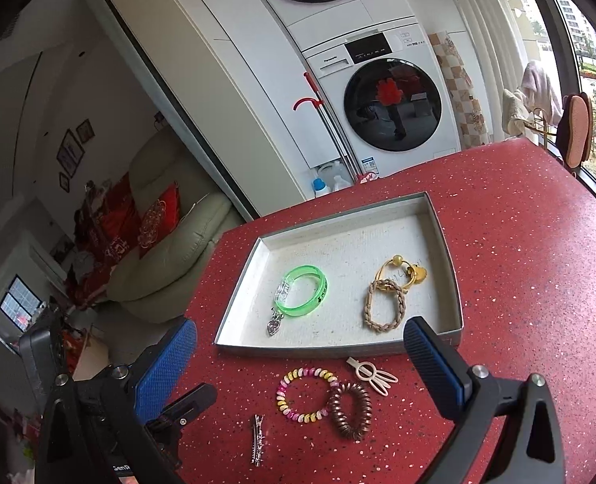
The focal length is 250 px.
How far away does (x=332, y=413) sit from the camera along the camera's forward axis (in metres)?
0.19

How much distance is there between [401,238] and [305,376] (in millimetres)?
215

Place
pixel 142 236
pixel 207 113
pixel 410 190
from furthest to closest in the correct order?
pixel 142 236
pixel 207 113
pixel 410 190

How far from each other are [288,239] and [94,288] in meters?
2.88

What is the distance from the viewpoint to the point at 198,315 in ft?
1.40

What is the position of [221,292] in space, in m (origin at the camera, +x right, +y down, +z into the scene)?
(-0.144, 0.095, 0.442)

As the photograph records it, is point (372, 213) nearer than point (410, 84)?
Yes

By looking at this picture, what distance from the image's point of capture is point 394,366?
0.670ft

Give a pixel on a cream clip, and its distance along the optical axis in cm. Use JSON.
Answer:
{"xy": [371, 372], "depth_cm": 20.8}

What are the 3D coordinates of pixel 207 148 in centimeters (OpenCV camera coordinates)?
(-41.8, -43.9, 103.1)

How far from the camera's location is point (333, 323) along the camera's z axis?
27.4 cm

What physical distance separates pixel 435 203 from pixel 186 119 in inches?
41.62

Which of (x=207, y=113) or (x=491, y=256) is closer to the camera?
(x=491, y=256)

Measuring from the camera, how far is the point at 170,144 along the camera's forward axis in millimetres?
1379

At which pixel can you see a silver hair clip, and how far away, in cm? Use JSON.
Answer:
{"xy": [258, 445], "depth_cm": 19.3}

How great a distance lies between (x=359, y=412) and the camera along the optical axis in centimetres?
18.5

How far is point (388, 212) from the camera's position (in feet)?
1.13

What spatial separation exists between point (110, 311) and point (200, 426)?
3.06 meters

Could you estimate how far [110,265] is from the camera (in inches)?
60.78

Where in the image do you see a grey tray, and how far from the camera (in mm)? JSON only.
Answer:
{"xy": [242, 289], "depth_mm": 369}

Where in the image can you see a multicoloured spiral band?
(305, 390)

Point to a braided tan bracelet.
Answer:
(383,310)

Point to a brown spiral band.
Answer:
(347,410)
